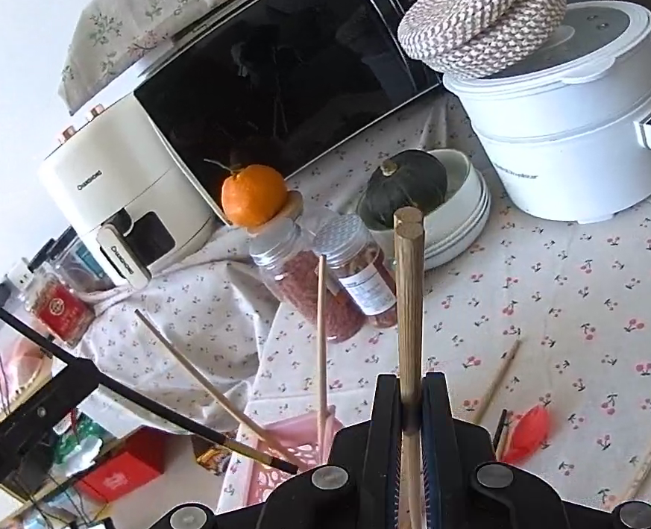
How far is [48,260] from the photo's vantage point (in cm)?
81.0

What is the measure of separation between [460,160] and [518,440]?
335mm

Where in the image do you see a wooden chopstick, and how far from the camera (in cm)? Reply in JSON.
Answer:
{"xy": [409, 298], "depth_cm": 9.8}

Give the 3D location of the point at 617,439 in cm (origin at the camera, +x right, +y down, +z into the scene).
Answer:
(20.2, 12.6, 26.1)

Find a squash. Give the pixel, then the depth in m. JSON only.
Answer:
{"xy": [411, 186], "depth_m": 0.496}

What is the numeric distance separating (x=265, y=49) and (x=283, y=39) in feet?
0.09

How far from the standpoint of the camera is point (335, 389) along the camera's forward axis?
1.553 feet

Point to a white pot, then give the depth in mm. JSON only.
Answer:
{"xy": [567, 149], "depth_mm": 366}

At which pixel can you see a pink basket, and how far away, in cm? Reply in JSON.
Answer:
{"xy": [291, 444], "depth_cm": 34.5}

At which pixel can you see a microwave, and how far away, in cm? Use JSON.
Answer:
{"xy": [291, 60], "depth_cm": 58.1}

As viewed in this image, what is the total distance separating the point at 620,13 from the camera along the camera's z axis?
13.70 inches

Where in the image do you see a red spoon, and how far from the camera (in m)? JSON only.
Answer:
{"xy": [526, 429], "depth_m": 0.306}

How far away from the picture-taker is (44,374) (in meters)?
0.83

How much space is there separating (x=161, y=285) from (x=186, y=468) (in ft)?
1.74

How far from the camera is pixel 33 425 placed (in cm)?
17.8

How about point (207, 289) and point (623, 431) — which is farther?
point (207, 289)

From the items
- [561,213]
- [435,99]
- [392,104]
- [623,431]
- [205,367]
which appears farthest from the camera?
[205,367]

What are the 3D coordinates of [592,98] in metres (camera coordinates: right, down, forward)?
(0.220, -0.144, 0.324)

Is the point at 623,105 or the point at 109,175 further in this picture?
the point at 109,175

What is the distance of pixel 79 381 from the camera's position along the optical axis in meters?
0.20

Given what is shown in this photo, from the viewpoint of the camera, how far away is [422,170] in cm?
50.1

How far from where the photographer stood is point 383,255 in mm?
470

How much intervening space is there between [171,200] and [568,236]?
59.3 cm
